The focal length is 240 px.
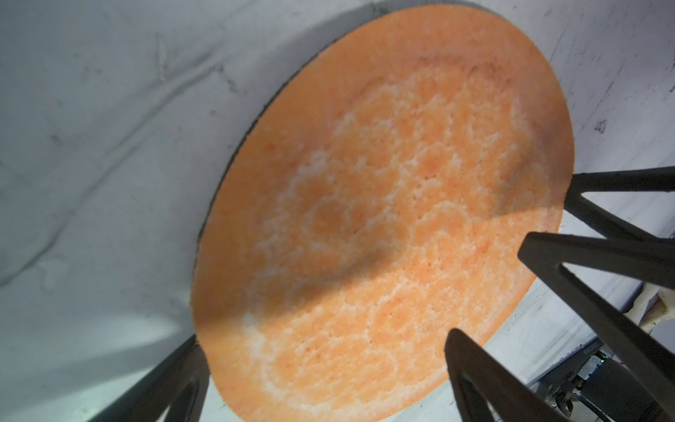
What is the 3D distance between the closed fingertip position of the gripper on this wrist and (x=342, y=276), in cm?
2.4

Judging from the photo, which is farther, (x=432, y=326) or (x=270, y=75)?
(x=432, y=326)

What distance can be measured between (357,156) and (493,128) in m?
0.068

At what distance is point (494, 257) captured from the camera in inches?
5.58

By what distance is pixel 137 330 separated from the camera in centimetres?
8.3

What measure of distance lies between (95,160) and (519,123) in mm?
161

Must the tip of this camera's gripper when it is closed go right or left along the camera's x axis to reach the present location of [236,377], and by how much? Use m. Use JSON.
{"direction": "left", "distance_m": 0.039}

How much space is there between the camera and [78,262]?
0.069 m

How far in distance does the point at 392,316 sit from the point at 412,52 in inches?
4.33

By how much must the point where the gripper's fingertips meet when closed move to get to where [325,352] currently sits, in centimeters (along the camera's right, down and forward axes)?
(-0.4, 1.3, 1.6)

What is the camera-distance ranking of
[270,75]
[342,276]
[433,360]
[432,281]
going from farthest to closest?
[433,360]
[432,281]
[342,276]
[270,75]

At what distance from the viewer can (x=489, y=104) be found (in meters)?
0.101

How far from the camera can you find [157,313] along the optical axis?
0.273 feet

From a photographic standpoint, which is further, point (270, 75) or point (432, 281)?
point (432, 281)

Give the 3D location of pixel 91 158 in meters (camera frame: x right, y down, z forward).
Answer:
(-0.064, -0.012, 0.063)

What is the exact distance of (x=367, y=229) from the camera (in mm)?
97

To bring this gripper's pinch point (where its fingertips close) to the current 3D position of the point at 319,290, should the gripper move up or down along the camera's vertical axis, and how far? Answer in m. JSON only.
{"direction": "up", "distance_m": 0.019}

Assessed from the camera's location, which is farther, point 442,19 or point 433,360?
point 433,360

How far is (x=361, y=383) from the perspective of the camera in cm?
13.2

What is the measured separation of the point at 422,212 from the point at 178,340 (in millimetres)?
110

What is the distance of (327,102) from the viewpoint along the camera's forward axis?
0.076m

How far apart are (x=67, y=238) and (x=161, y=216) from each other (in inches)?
0.92

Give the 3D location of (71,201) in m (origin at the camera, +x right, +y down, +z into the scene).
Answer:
(-0.071, -0.002, 0.064)

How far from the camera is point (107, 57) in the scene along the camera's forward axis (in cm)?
5.8

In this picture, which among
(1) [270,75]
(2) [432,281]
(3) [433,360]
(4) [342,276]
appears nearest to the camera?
(1) [270,75]

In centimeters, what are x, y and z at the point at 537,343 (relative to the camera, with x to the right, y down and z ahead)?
(21.3, 13.2, 24.7)

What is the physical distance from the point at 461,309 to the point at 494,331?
65 mm
